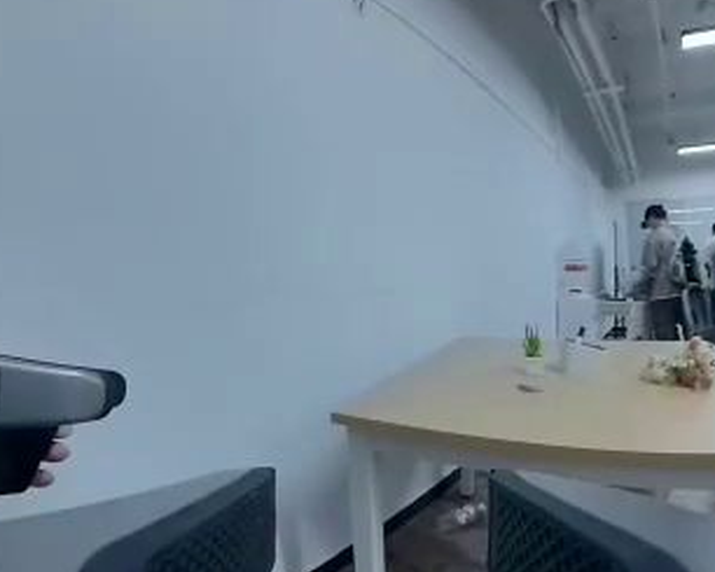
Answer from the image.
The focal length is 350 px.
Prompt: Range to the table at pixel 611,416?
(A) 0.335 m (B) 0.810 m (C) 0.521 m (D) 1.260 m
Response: C

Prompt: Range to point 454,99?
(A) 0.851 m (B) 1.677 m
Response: B

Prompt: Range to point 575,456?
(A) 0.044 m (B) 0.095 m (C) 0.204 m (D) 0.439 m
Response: D

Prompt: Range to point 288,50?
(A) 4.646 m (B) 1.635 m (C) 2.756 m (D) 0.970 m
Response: D

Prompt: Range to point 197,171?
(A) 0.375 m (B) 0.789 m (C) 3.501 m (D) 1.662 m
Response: B

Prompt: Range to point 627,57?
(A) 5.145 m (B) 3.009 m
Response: B

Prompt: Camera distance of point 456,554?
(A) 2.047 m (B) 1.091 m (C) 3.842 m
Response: B

